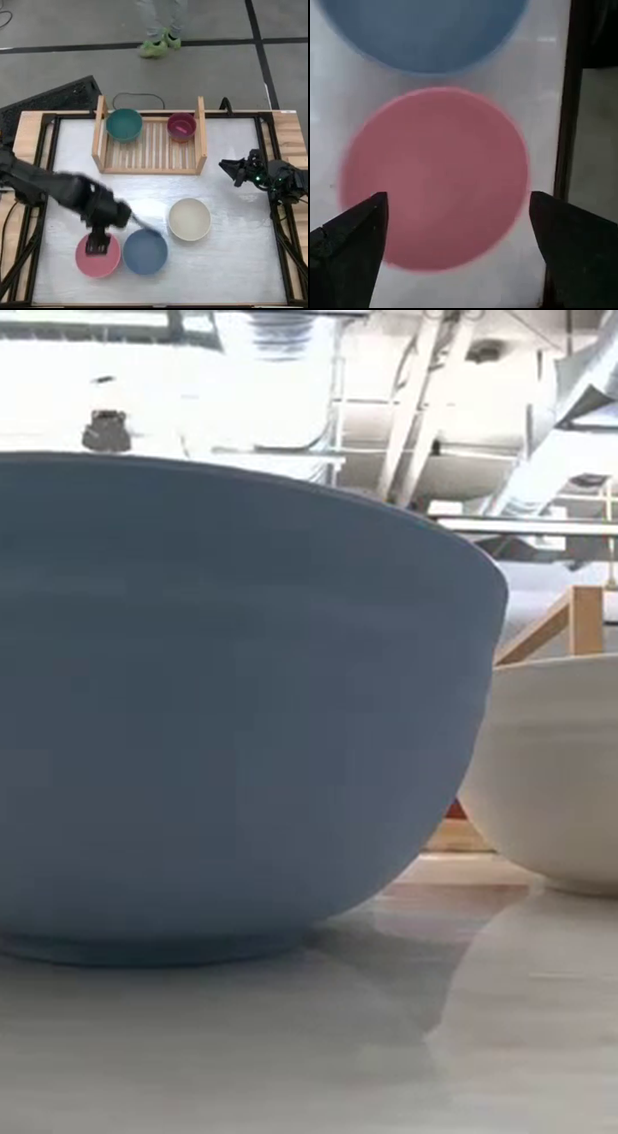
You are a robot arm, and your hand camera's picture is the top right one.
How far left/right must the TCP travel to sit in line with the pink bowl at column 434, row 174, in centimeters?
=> 1.1 cm left
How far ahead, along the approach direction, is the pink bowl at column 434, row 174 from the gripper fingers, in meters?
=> 0.154 m
